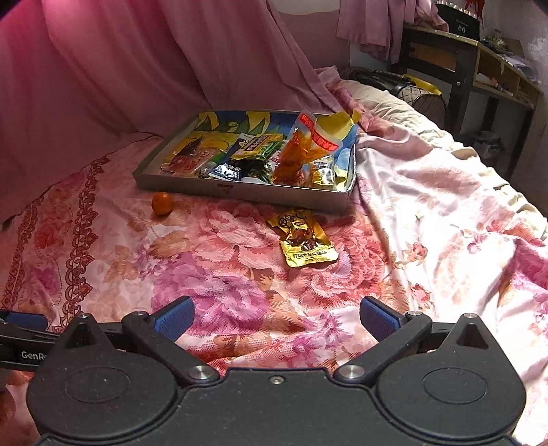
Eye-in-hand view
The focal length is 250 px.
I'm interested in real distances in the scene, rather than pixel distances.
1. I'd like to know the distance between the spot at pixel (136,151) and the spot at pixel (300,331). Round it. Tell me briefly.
Around 52 centimeters.
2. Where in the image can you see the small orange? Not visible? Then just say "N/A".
(162,203)
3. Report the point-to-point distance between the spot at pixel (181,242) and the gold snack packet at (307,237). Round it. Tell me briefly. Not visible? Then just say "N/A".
~17 centimeters
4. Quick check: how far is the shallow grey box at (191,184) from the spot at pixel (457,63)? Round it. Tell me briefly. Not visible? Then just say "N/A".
Best guess: 88 centimeters.
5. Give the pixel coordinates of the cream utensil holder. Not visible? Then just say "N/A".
N/A
